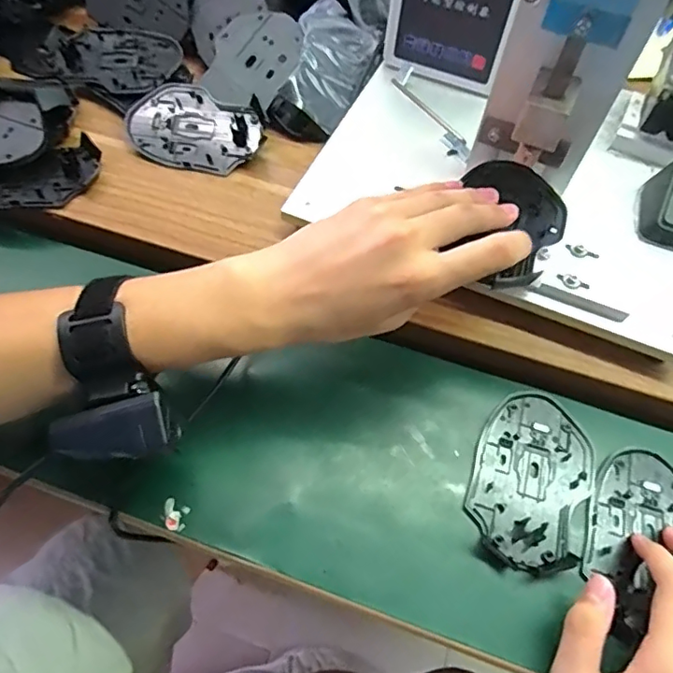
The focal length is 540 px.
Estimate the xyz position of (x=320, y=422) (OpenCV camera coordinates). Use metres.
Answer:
(-0.011, 0.061, 0.378)

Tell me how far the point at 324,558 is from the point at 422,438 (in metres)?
0.101

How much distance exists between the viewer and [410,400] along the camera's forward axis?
38.8cm

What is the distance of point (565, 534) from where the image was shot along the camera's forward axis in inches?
13.27

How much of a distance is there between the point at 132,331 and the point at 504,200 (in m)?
0.241

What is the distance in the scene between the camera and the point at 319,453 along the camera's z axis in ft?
1.185

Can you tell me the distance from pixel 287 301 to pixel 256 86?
263 millimetres

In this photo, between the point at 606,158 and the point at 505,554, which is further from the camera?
the point at 606,158

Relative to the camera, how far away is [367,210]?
292 mm

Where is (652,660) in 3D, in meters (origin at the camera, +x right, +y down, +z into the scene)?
(0.161, 0.165, 0.274)

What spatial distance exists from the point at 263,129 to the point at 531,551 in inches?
15.00

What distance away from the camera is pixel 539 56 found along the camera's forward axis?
0.310 metres

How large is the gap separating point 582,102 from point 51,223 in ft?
1.268

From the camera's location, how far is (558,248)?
37.8 cm

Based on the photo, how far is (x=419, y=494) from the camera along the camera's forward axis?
351mm

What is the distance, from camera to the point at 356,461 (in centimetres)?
35.8

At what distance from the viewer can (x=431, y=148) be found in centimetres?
44.6

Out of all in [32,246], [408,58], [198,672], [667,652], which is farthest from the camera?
[198,672]

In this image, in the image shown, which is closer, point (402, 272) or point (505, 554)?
point (402, 272)

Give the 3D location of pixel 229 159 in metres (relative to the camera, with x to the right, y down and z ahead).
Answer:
(-0.090, -0.149, 0.452)

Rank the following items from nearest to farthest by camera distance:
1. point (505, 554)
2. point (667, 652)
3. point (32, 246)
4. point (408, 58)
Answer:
point (667, 652), point (505, 554), point (32, 246), point (408, 58)

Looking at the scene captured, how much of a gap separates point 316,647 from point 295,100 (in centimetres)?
86.5

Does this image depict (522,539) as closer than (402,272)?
No
